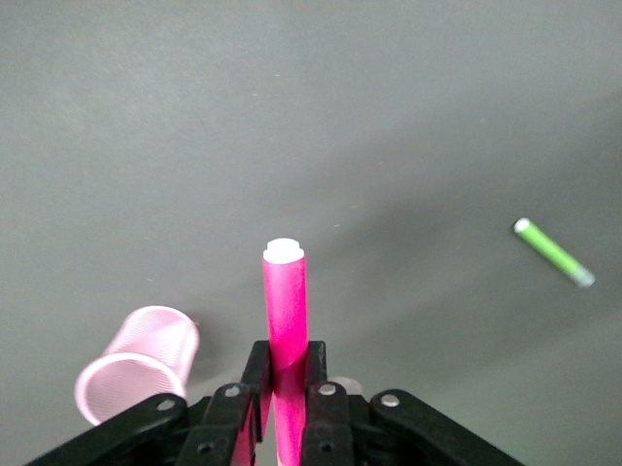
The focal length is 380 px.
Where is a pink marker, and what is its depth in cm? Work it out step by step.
Location: (284, 256)
Edge pixels: (271, 352), (306, 351)
Size in pixels = √((306 − 271)² + (352 − 351)²) = 35 px
Physical size ≈ 1.3 cm
Depth = focal length × physical size / size in pixels = 380 × 1.3 / 35 = 14.1 cm
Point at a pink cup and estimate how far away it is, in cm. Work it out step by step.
Location: (150, 329)
Edge pixels: (77, 380), (198, 341)
Size in pixels = √((198 − 77)² + (380 − 341)²) = 127 px
Physical size ≈ 12.0 cm
Depth = focal length × physical size / size in pixels = 380 × 12.0 / 127 = 35.9 cm
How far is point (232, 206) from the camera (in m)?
0.39
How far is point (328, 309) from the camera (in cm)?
43.9
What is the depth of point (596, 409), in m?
0.53
